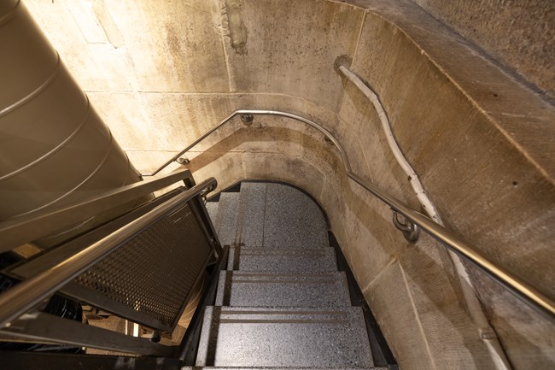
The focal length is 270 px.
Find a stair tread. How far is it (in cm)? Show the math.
Location: (283, 290)
Opposite edges: (218, 288), (347, 291)
Size in the image = sqrt((347 - 218)^2 + (291 - 288)^2) = 129 px
Actual size ≈ 75.3 cm
Distance = focal length * actual size / size in the image = 270 * 75.3 / 129 = 157.6 cm
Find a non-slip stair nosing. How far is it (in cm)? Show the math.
Location: (283, 320)
Opposite edges: (219, 320), (347, 322)
Size in the image = sqrt((347 - 219)^2 + (322 - 320)^2) = 128 px
Actual size ≈ 62.0 cm
Distance = focal length * actual size / size in the image = 270 * 62.0 / 128 = 130.8 cm
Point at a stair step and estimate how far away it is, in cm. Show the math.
Location: (283, 337)
Opposite edges: (201, 336), (367, 339)
Size in the image = sqrt((367 - 201)^2 + (339 - 336)^2) = 166 px
Actual size ≈ 77.6 cm
Distance = focal length * actual size / size in the image = 270 * 77.6 / 166 = 126.2 cm
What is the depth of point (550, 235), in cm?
61.9
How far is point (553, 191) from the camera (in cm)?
61.6
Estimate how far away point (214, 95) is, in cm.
184.3
